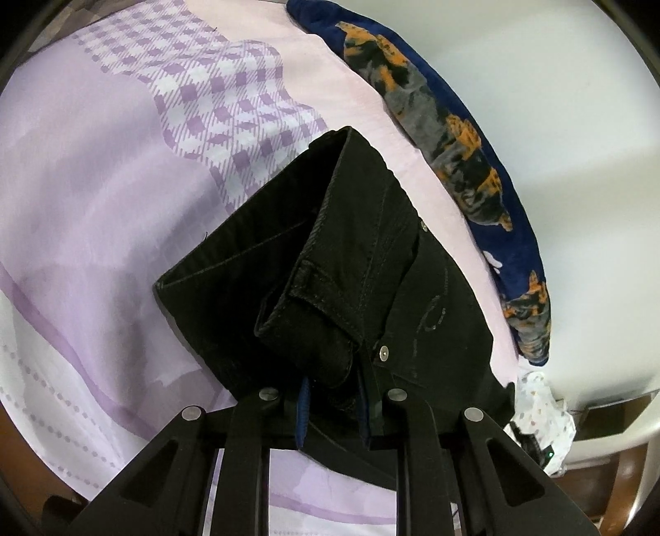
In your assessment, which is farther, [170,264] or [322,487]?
[322,487]

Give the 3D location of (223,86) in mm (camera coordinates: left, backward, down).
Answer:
(80, -137, -144)

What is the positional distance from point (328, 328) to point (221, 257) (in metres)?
0.068

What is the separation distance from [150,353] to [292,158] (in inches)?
6.48

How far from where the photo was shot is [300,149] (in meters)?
0.188

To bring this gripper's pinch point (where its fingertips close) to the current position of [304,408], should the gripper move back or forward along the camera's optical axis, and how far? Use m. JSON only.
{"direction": "back", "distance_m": 0.050}

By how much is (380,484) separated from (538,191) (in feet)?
2.049

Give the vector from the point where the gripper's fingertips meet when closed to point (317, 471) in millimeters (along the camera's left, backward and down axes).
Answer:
(10, -8, 97)

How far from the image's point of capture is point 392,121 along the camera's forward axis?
31.8 centimetres

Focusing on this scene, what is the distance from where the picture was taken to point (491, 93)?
1.062 ft

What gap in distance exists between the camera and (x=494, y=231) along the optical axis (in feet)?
1.313

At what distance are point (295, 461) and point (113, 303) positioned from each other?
13.9 cm

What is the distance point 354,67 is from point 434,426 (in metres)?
0.417

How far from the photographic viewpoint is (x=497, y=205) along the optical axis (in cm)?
36.9

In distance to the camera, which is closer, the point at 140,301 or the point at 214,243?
the point at 140,301

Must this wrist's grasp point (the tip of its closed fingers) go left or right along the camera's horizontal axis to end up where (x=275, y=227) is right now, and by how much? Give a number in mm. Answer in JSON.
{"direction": "left", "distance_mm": 31}

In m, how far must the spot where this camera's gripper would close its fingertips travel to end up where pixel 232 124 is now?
0.161

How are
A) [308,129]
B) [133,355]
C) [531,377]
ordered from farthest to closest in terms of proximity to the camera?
[531,377] → [308,129] → [133,355]

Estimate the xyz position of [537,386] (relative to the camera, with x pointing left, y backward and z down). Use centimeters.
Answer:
(-92.3, -78.4, 48.2)

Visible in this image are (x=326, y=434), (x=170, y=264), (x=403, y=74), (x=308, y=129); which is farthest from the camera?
(x=403, y=74)

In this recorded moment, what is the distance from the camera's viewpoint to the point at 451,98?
29.3 centimetres

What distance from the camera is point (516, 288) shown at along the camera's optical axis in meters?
0.465

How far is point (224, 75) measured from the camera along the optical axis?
132 millimetres

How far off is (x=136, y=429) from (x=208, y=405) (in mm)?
42

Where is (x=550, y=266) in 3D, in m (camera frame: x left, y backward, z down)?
(-0.608, -0.511, -0.036)

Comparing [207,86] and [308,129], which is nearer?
[207,86]

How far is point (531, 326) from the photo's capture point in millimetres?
515
